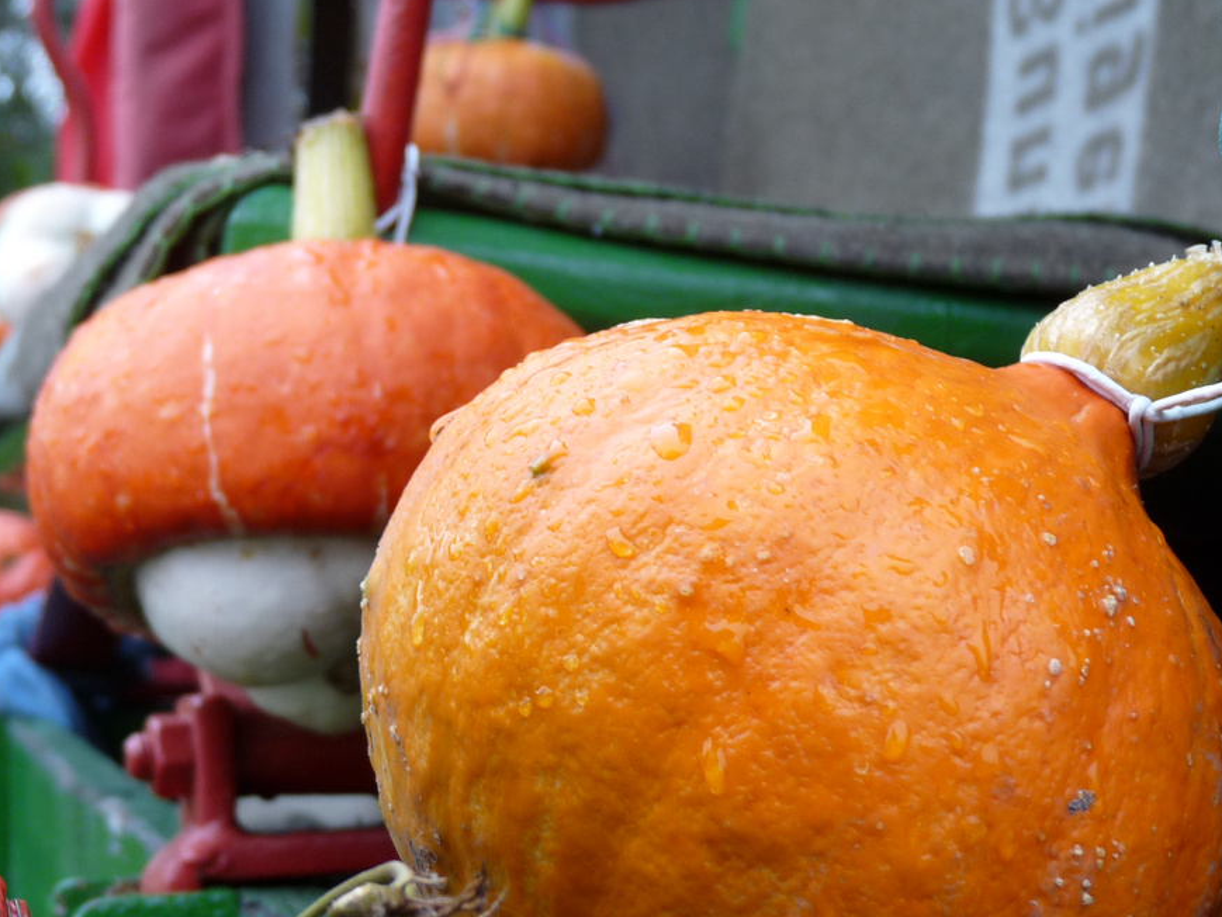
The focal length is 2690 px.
| 3D distance between the small orange pumpkin @ (511, 96) and the large orange pumpkin @ (824, 703) | 1264 mm |
